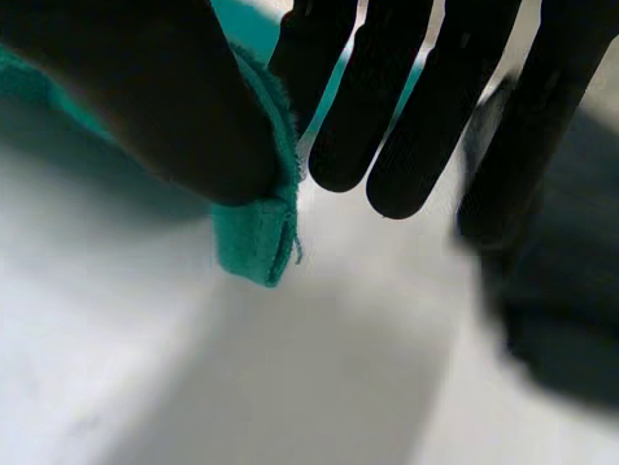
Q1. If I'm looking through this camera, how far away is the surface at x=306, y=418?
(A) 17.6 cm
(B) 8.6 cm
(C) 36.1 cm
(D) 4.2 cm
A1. A

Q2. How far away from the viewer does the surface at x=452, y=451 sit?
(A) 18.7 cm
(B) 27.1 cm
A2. A

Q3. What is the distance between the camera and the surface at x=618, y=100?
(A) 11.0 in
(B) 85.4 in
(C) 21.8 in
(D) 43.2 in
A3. C

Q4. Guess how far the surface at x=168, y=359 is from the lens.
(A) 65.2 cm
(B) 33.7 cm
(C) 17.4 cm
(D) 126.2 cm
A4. C

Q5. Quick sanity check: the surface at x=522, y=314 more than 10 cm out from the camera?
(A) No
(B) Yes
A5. B

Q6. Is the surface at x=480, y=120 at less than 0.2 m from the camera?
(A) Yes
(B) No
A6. B

